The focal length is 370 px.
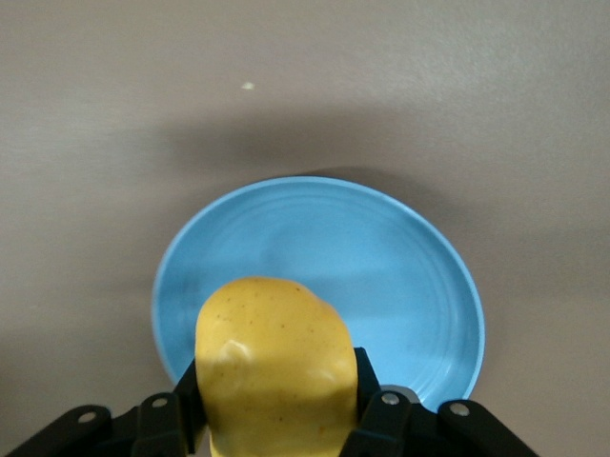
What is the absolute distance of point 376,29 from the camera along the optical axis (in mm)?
186

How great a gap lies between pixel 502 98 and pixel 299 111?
106mm

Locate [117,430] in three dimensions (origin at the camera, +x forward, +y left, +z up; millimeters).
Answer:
(107, 55, -59)

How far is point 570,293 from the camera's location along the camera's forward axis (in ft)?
0.691

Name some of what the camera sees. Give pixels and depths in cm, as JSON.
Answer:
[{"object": "potato", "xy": [275, 367], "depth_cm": 11.9}, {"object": "plate", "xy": [419, 286], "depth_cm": 21.5}]

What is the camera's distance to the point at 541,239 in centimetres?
20.4

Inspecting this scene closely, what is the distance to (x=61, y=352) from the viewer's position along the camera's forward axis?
28.6 cm

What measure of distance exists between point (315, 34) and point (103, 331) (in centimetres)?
25.1

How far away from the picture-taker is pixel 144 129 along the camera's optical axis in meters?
0.221

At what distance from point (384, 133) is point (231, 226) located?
10.3 centimetres

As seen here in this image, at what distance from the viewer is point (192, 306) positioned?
0.785 ft

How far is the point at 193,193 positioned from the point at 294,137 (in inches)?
2.89

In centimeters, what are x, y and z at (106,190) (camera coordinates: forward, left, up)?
(23.8, 13.0, 2.5)

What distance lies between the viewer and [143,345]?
271 mm

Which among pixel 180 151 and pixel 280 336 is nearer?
pixel 280 336

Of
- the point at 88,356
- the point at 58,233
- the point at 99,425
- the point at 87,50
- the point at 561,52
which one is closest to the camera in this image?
the point at 99,425

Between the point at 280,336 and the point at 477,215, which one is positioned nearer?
the point at 280,336

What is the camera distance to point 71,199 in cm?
24.4
